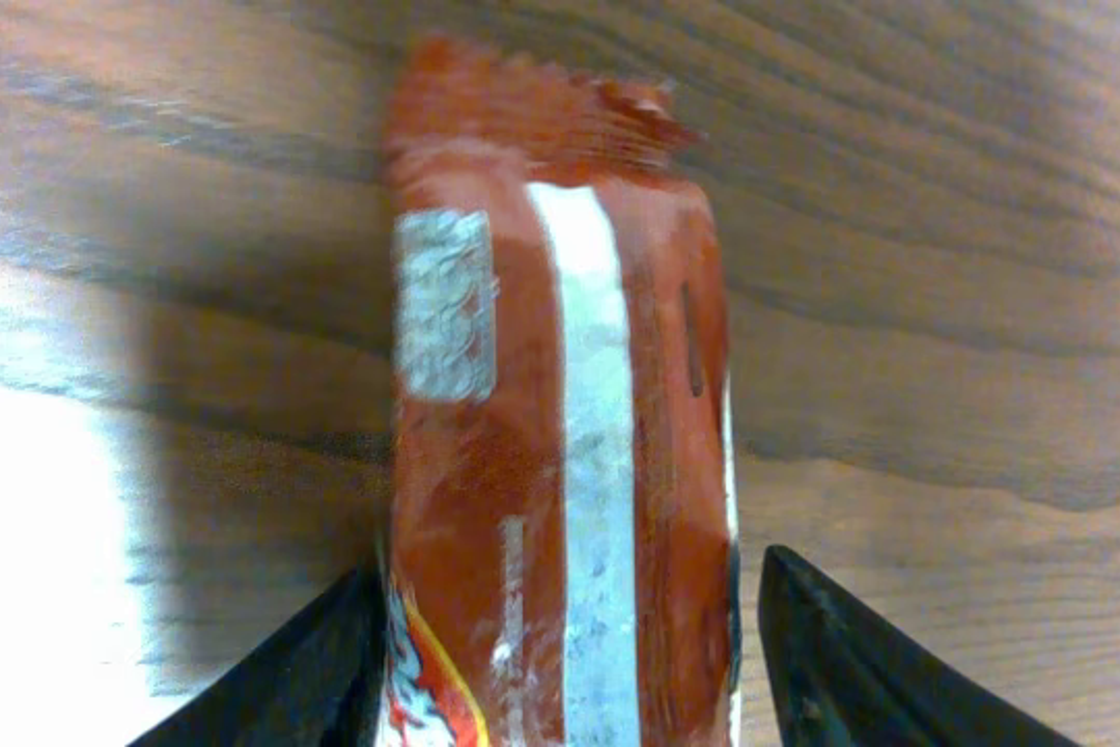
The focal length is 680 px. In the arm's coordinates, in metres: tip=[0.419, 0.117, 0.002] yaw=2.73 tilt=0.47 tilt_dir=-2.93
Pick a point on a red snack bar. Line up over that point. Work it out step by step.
Red snack bar: pixel (563, 642)
Where the gripper would land: (548, 617)
Gap right in the image ≈ -0.005 m, ignoring height (the point only appears right of the landing spot because of the viewpoint)
Gap up in the image ≈ 0.007 m, ignoring height (the point only appears below the landing spot because of the viewpoint)
Image right, in the arm's axes = (cos(yaw), sin(yaw)) = (cos(2.73), sin(2.73)) = (-0.916, 0.400)
Image up, in the arm's axes = (-sin(yaw), cos(yaw)) = (-0.400, -0.916)
Move = gap right * image right + gap up * image up = -0.005 * (-0.916, 0.400) + 0.007 * (-0.400, -0.916) = (0.002, -0.008) m
New position = tip + move = (0.419, 0.117) + (0.002, -0.008) = (0.421, 0.109) m
Distance to move = sqrt(0.002^2 + (-0.008)^2) = 0.008 m
Lined up before moving (within 0.02 m)? 0.008 < 0.02, so yes
